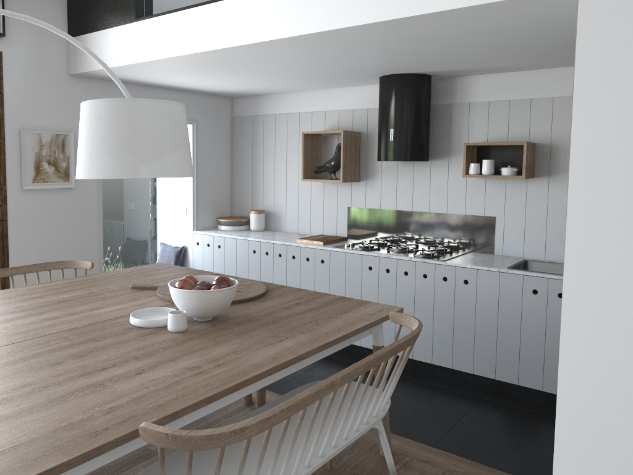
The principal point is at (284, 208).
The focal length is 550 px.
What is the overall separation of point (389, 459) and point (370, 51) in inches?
90.9

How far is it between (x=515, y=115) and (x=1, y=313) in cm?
364

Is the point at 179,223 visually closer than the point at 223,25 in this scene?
No

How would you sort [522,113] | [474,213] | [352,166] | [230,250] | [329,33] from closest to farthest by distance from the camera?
[329,33] → [522,113] → [474,213] → [352,166] → [230,250]

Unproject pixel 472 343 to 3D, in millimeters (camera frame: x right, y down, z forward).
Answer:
(1325, 953, 3848)

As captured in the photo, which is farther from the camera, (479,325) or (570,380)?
(479,325)

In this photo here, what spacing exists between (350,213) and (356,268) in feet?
2.60

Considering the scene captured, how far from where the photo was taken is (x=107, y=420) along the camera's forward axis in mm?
1501

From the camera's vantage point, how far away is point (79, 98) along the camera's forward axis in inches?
178

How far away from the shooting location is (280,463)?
5.98 feet

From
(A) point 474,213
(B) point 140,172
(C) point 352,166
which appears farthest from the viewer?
(C) point 352,166

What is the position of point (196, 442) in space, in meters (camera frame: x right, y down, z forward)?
(-0.21, 0.56, 1.32)

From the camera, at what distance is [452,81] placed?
441cm

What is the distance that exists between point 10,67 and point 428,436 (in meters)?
3.85

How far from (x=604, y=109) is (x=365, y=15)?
231 centimetres

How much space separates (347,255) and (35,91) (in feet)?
9.08

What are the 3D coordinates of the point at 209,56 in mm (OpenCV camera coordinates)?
(-500, -1002, 3613)

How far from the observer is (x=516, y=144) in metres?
3.89

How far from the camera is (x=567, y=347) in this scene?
620mm

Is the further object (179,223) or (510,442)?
(179,223)

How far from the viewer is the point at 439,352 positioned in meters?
4.01

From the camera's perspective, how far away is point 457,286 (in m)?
3.89

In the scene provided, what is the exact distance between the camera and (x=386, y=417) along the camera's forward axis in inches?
106
